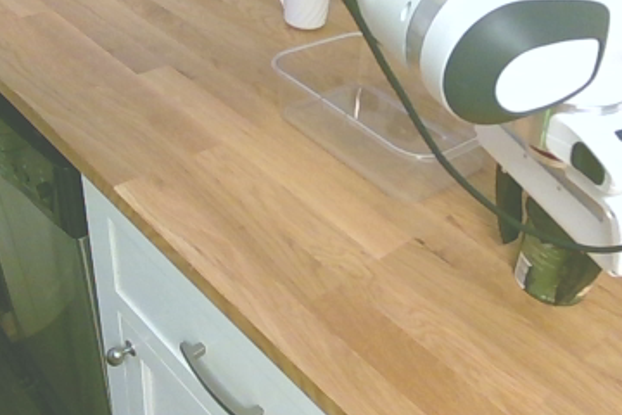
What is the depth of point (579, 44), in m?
0.392
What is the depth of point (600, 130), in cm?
46.2
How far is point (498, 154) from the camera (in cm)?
60.2
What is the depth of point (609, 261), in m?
0.496
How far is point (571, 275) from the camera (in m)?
0.564
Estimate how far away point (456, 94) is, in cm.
40.3
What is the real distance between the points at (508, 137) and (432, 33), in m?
0.204
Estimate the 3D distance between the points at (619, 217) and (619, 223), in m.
0.006
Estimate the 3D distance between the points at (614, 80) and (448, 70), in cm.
13.1
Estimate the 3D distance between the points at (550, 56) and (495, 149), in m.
0.219
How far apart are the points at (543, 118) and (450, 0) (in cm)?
13.1
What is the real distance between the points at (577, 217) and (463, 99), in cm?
17.6
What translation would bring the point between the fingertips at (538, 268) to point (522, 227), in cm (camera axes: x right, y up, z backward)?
-0.8, 3.8, -2.0
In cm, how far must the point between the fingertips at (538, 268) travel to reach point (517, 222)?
4.7
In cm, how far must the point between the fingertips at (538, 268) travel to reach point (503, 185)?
8.6
